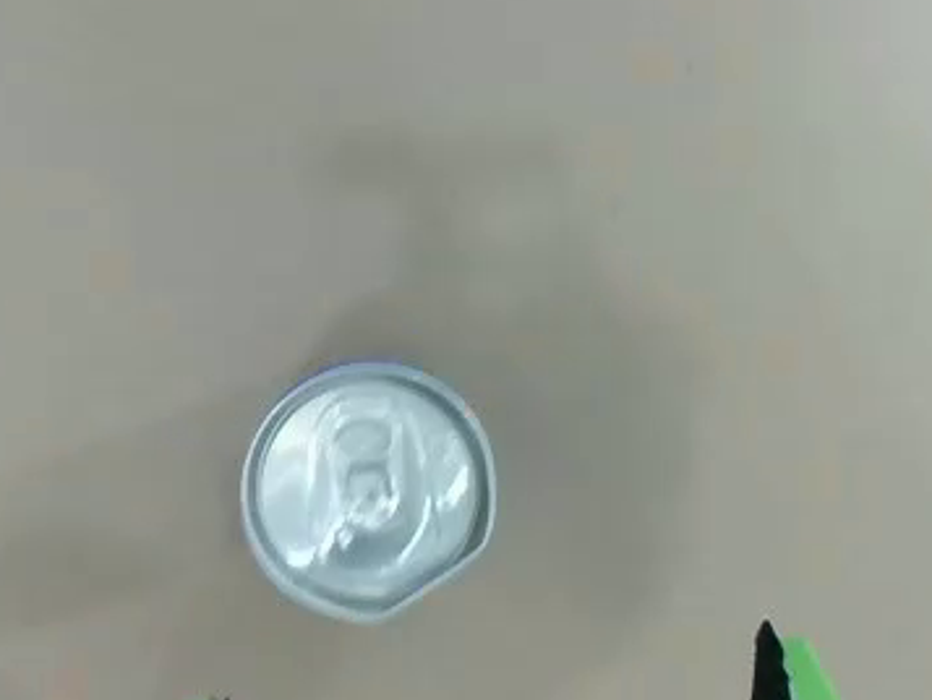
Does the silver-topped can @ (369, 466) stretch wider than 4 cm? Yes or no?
yes

